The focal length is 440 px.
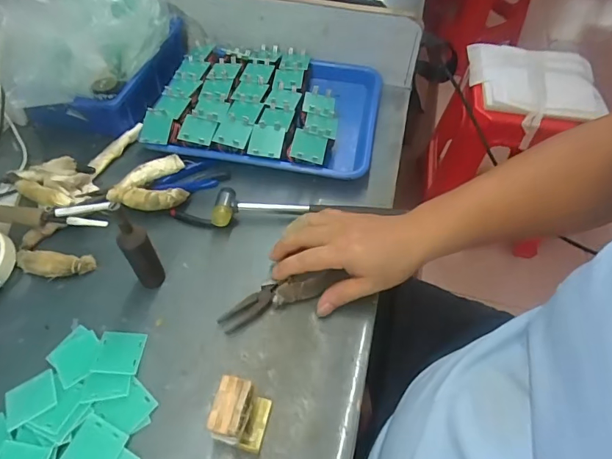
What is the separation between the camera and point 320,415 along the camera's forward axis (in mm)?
437

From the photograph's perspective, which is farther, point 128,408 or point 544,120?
point 544,120

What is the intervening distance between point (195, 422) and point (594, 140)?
46.6 cm

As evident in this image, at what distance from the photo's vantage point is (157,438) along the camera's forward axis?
424 mm

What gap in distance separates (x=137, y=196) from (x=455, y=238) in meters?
0.380

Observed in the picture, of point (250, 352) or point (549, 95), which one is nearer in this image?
point (250, 352)

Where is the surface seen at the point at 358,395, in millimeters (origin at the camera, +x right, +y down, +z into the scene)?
(51, 162, 446)

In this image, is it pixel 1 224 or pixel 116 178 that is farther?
pixel 116 178

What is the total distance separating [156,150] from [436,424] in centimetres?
47.8

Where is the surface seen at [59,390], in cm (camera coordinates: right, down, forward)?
(-24.3, 15.7, 43.6)

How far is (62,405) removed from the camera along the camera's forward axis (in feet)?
1.400

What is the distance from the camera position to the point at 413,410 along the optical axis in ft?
1.243

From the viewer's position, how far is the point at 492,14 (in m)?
1.995

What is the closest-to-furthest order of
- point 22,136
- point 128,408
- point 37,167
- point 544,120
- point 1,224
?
point 128,408, point 1,224, point 37,167, point 22,136, point 544,120

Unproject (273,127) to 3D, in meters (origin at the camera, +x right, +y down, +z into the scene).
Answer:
(-0.045, -0.141, 0.591)

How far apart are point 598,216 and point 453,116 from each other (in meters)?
1.089

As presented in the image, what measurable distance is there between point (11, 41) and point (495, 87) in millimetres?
1038

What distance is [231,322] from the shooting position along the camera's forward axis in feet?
1.577

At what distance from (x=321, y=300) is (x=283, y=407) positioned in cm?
11.3

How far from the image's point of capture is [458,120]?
58.07 inches

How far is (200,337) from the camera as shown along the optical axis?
482 mm

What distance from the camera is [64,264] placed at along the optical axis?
19.94 inches

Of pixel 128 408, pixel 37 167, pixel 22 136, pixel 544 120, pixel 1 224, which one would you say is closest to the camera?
pixel 128 408
